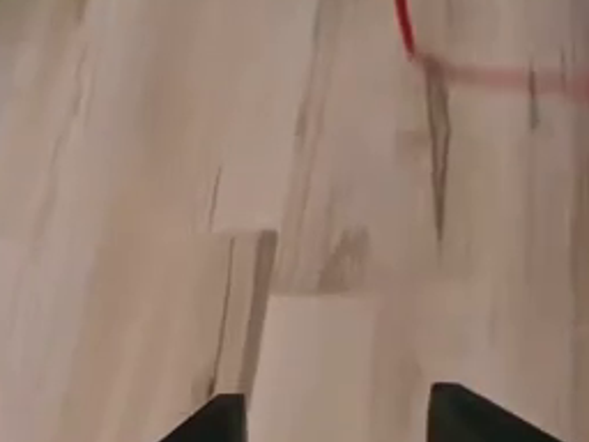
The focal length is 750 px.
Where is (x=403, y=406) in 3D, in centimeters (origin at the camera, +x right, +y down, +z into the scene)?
(4.1, 7.0, 27.8)

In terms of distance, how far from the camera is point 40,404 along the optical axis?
0.321m

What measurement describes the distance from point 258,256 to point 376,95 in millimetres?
93

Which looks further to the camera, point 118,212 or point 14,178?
point 14,178

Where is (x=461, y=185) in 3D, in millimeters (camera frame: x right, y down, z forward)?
(69, -14, 317)

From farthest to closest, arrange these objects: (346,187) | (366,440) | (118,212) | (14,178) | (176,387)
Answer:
1. (14,178)
2. (118,212)
3. (346,187)
4. (176,387)
5. (366,440)

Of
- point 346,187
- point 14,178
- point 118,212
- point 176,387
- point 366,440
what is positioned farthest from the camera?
point 14,178

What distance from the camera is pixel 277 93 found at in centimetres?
36.9

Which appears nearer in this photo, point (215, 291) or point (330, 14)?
point (215, 291)

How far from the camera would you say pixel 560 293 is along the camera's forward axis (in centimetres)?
28.3

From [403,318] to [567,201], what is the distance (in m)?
0.080

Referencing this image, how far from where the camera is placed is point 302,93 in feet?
1.198

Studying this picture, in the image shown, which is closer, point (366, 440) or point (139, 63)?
point (366, 440)

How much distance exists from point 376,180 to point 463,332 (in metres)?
0.080

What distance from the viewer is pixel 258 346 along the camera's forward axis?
12.05 inches

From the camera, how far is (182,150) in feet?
1.207

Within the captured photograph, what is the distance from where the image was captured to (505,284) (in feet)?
0.954

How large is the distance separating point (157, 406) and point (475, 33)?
0.719 ft

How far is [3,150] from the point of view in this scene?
403 mm

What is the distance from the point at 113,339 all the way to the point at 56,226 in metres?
0.075

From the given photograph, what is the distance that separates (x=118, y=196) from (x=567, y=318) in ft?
0.697

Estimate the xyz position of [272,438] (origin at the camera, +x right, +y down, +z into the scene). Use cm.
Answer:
(-0.9, 8.5, 28.5)

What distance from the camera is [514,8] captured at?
0.354 m
